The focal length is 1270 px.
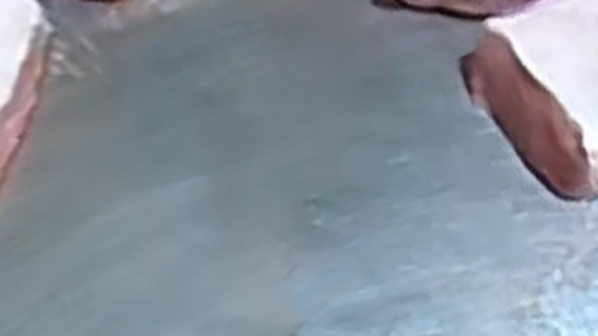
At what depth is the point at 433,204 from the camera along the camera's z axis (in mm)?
795

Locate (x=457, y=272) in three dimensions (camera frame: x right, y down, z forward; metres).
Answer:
(0.094, 0.062, 0.764)

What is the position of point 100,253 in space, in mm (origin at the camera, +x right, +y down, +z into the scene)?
(-121, 52, 765)

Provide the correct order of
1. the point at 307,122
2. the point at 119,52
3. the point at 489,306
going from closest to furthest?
the point at 489,306 → the point at 307,122 → the point at 119,52

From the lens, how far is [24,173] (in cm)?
80.2

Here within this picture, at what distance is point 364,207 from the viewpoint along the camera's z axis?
0.79m

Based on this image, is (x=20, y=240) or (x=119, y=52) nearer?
(x=20, y=240)

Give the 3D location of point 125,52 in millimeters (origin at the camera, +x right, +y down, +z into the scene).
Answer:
(-125, -84, 905)

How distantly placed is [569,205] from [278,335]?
0.662 ft

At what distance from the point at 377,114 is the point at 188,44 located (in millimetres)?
155

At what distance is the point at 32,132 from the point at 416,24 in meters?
0.27

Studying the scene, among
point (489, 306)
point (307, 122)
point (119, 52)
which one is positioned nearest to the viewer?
point (489, 306)

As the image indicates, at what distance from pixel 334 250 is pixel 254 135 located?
9.6 centimetres

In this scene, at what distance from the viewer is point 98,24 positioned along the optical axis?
93.9cm

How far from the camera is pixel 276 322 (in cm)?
73.7

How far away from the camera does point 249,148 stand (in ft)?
2.63

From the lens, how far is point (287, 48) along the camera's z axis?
33.89 inches

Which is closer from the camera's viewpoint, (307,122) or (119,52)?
(307,122)

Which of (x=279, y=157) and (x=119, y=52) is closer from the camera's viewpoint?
(x=279, y=157)

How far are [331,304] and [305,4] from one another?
0.828 ft

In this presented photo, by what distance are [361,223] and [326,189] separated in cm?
3.2

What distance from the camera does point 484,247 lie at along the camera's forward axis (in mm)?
776

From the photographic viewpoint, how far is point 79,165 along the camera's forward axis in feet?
2.63
